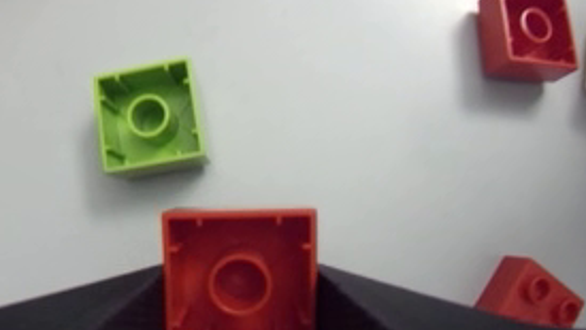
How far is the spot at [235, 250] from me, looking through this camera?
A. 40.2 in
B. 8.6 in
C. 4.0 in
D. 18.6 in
C
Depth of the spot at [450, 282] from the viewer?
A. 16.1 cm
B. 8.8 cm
A
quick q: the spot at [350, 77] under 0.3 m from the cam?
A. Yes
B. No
A
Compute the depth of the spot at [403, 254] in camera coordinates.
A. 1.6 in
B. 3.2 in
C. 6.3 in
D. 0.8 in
C
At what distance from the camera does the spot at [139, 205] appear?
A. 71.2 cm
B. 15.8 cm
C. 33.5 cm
B
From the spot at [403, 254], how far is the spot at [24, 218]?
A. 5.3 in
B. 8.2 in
A
